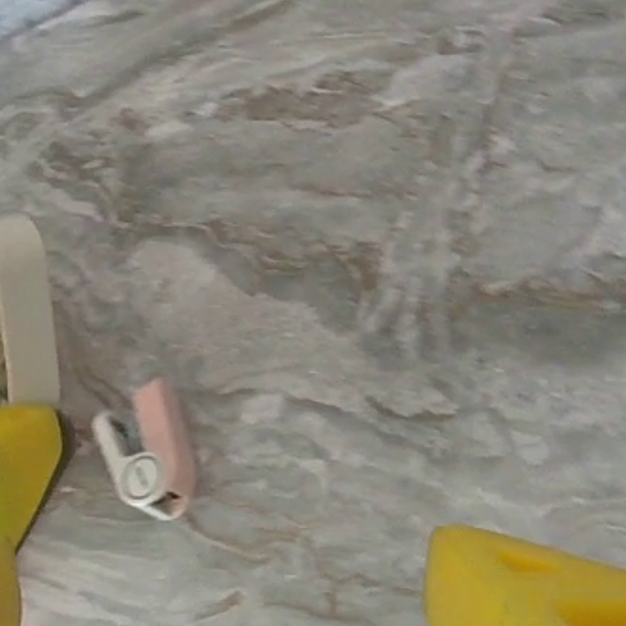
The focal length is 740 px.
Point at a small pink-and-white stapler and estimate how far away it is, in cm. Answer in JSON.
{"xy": [146, 449], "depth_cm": 35.7}
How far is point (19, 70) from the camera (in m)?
0.657
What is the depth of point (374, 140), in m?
0.410
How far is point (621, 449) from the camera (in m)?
0.276
